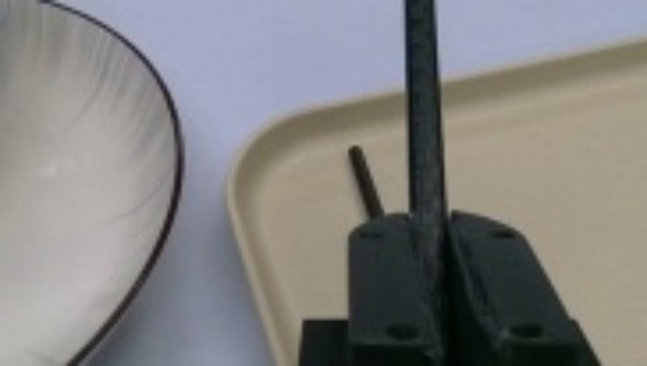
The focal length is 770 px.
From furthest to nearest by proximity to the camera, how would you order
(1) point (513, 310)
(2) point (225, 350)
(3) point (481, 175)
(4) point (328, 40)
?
(4) point (328, 40) > (3) point (481, 175) > (2) point (225, 350) > (1) point (513, 310)

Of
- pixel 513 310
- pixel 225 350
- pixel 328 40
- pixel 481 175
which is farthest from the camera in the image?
pixel 328 40

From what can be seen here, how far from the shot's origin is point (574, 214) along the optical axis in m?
0.232

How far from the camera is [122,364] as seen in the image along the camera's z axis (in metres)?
0.200

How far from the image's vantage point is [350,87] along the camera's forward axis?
275mm

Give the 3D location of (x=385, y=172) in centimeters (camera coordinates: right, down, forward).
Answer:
(2.0, -0.3, 24.3)

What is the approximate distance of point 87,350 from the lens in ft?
0.548

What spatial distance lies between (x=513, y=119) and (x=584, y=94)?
3.0cm

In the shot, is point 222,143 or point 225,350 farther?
point 222,143

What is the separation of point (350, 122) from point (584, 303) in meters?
0.093

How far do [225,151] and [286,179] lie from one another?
26 millimetres

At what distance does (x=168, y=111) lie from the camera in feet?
0.724

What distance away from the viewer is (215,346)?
0.667 ft

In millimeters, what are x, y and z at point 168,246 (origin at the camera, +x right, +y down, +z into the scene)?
(-45, 19, 227)

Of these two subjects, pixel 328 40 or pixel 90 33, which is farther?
pixel 328 40

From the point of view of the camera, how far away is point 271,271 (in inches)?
8.48

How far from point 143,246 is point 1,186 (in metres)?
0.061

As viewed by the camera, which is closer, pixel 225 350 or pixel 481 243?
pixel 481 243

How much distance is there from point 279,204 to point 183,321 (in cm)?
4.7

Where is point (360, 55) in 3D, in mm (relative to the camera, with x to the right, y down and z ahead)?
(14, -47, 288)

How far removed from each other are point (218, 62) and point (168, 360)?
0.403ft

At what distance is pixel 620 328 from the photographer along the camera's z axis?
0.204 meters

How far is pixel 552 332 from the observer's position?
0.069 m
